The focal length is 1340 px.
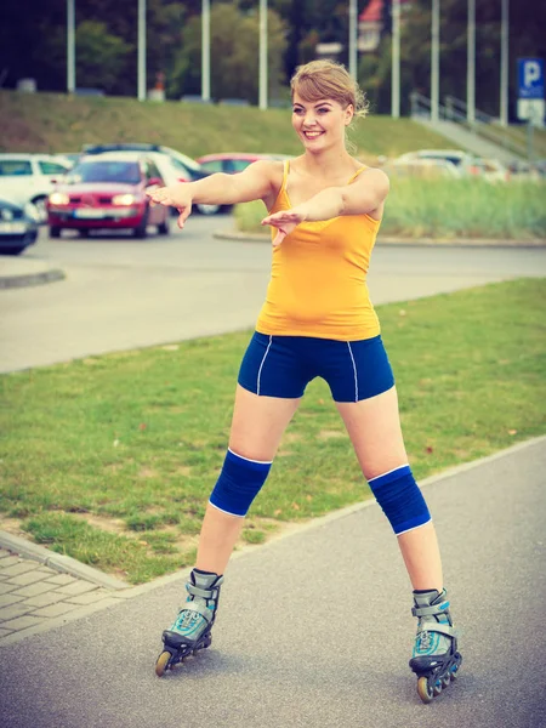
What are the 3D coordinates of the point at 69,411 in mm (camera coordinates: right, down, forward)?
(-1301, 307, 8578)

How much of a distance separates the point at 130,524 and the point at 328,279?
2.32 metres

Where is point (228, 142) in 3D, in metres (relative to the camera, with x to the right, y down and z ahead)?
(-2.01, -10.05, 60.81)

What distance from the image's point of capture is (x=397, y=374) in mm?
10305

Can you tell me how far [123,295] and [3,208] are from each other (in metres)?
6.17

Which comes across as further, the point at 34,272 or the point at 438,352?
the point at 34,272

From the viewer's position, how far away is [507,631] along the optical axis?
470 cm

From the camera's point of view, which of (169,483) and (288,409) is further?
(169,483)

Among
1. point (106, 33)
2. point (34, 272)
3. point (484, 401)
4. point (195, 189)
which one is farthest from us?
point (106, 33)

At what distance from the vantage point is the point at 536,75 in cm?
3148

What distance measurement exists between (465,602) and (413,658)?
0.95 meters

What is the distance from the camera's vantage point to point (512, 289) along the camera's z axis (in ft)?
55.2

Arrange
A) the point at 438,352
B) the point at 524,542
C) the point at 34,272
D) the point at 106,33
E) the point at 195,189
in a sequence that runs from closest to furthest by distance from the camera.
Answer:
the point at 195,189, the point at 524,542, the point at 438,352, the point at 34,272, the point at 106,33

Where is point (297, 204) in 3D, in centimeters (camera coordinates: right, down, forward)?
(8, -48, 406)

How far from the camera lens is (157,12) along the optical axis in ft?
254

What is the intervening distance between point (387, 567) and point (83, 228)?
21.3 m

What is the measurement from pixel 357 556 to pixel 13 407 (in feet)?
12.4

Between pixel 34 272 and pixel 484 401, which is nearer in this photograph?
pixel 484 401

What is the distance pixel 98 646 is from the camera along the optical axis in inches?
176

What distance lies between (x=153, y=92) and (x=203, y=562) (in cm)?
6899

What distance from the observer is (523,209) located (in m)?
27.0

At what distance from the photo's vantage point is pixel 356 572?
17.8ft

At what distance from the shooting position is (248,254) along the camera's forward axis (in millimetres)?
22797
